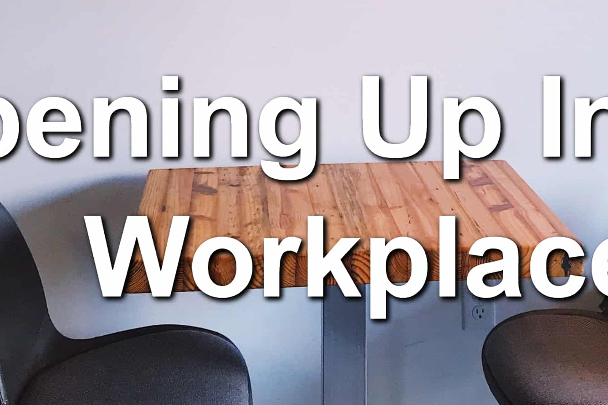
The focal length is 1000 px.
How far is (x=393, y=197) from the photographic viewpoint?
6.01ft

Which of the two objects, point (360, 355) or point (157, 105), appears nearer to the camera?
point (360, 355)

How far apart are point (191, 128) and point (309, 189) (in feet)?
1.18

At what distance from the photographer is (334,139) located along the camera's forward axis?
2150mm

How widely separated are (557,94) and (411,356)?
0.67 m

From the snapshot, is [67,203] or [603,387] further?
[67,203]

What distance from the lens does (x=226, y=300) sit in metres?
2.22

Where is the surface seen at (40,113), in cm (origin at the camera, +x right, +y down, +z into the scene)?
(-55, -18, 211)

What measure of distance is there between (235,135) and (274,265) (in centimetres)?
62

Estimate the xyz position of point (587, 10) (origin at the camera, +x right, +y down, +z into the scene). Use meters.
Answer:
(0.61, -0.41, 2.12)

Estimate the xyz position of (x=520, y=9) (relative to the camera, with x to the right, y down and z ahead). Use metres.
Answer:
(0.46, -0.41, 2.11)

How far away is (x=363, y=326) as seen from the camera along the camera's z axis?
5.62ft

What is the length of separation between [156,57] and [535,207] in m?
0.85

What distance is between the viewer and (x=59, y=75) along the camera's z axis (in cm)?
209

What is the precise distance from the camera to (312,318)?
87.8 inches

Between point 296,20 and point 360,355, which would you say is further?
point 296,20

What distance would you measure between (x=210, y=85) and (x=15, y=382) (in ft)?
2.35

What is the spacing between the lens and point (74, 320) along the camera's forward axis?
2209 mm

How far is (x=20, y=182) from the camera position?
2.14 m

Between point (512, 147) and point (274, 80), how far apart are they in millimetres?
541

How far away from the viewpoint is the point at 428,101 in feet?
7.02
